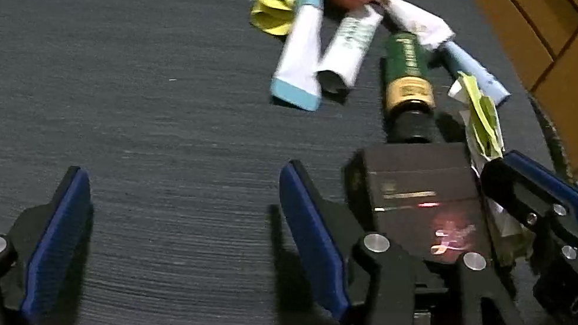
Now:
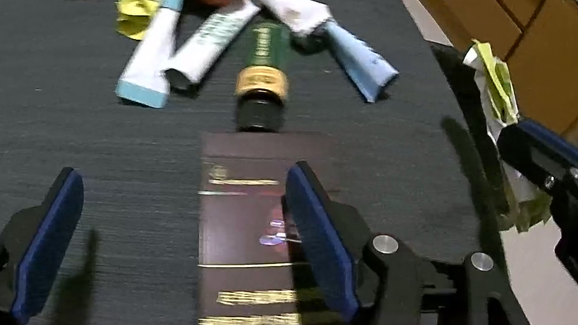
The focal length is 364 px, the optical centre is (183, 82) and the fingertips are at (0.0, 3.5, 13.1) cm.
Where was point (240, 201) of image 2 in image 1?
[409, 214]
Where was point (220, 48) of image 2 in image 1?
[363, 53]
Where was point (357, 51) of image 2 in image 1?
[475, 70]
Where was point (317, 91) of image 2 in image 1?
[445, 106]
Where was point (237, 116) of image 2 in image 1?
[390, 125]
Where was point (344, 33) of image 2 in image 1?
[461, 51]
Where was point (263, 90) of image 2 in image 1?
[418, 101]
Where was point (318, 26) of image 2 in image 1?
[443, 42]
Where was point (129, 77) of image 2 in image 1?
[282, 75]
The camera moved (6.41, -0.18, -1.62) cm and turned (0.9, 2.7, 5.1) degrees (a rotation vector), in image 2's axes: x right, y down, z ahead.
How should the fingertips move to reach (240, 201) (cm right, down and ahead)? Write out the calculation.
Match in image 1: (409, 214)
Lens distortion: too large to triangulate
Depth by eye ≈ 11.7 cm
Right of the camera ≈ 1.9 cm
Down from the camera ≈ 4.0 cm
From the fingertips = (right, down, depth) − fingertips = (1.9, 4.0, 11.7) − (0.0, 3.5, 13.1) = (1.9, 0.5, -1.4) cm
Between the fingers? yes
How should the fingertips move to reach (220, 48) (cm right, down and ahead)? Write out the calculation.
Match in image 1: (363, 53)
Lens distortion: too large to triangulate
Depth by eye ≈ 19.1 cm
Right of the camera = (x − centre x) × depth / focal length = (220 − 183) × 19.1 / 364 = 1.9 cm
Down from the camera = (y − centre y) × depth / focal length = (48 − 82) × 19.1 / 364 = -1.8 cm
From the fingertips = (right, down, depth) − fingertips = (1.9, -1.8, 19.1) − (0.0, 3.5, 13.1) = (1.9, -5.3, 6.0) cm
Between the fingers? no
